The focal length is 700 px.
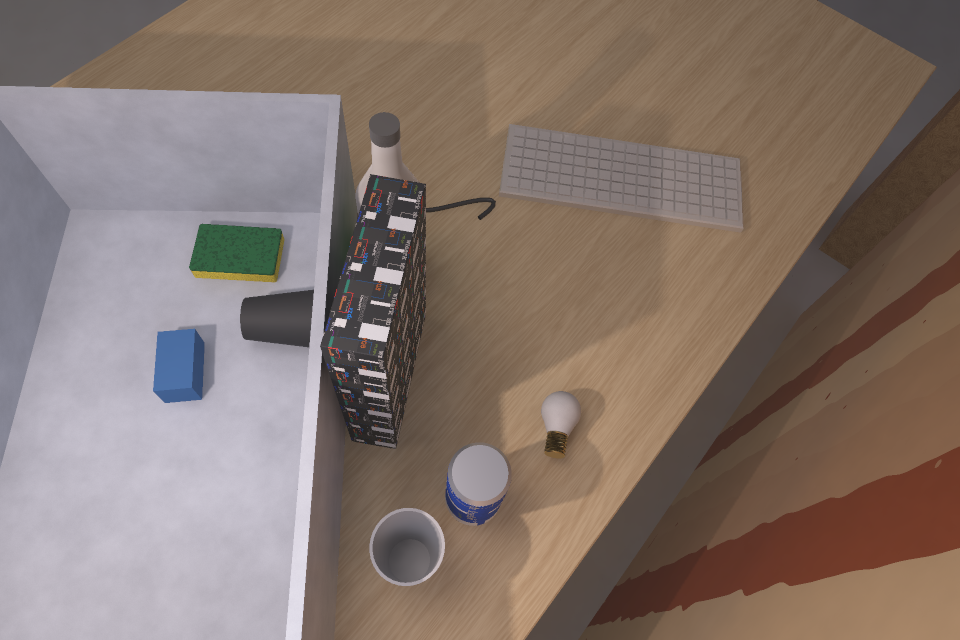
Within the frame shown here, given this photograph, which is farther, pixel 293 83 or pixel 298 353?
pixel 293 83

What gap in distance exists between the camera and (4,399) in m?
0.804

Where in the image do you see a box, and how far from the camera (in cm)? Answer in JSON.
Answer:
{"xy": [379, 311], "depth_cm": 60.5}

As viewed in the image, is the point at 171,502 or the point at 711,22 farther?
the point at 711,22

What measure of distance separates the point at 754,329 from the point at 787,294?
156mm

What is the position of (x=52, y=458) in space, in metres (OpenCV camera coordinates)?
(-0.495, 0.160, 0.805)

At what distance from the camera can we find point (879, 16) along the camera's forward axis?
2.419m

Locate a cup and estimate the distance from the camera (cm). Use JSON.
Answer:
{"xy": [407, 546], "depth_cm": 78.9}

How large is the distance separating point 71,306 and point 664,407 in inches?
30.29

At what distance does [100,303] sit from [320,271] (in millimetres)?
388

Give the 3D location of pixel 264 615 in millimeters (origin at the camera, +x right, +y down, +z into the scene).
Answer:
(-232, 318, 749)

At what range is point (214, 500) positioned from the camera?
79.7 centimetres

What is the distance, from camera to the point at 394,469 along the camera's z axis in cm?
83.1

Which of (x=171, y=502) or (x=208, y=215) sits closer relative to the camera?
(x=171, y=502)

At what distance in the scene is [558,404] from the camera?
0.831 metres

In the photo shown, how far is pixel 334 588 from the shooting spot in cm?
74.7

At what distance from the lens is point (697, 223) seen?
101.1cm

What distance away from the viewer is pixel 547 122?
1086 mm
